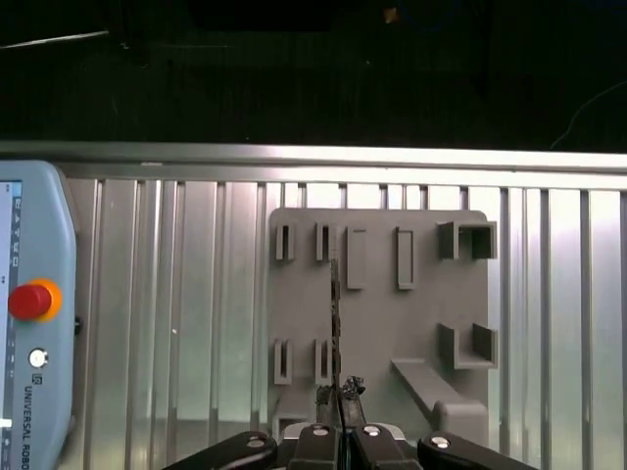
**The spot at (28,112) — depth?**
The depth is 1161 millimetres.

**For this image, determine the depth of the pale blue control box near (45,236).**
I'd say 333 millimetres.

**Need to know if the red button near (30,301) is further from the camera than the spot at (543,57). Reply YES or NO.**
NO

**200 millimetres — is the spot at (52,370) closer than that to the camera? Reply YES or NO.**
NO

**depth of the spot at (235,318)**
Around 371 millimetres.

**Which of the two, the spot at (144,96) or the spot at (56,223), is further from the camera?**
My answer is the spot at (144,96).

